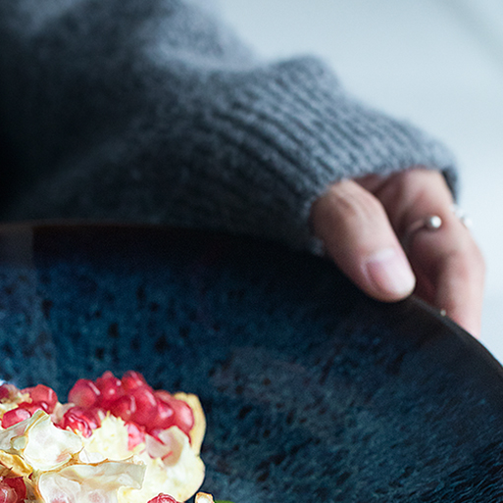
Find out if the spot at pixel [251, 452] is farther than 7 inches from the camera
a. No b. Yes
b
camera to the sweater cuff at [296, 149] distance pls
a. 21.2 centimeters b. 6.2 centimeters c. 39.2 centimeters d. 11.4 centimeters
c
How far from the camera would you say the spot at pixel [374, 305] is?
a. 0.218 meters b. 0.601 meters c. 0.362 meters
c
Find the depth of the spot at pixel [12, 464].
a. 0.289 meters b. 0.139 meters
a
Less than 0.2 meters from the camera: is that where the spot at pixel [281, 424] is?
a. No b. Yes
a
